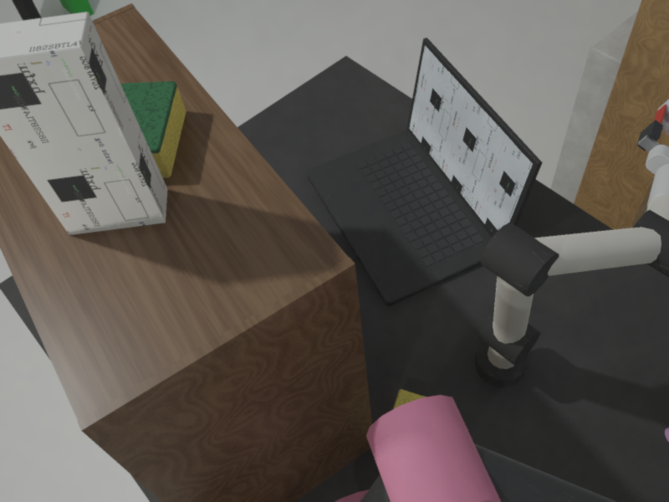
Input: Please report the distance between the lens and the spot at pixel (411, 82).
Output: 102.8 inches
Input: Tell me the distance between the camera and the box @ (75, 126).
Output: 19.9 inches
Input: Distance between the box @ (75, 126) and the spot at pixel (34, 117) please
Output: 1.1 inches
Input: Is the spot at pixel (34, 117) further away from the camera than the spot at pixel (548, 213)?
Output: No
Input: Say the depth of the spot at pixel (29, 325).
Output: 43.8 inches
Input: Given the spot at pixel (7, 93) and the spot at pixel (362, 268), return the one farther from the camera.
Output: The spot at pixel (362, 268)
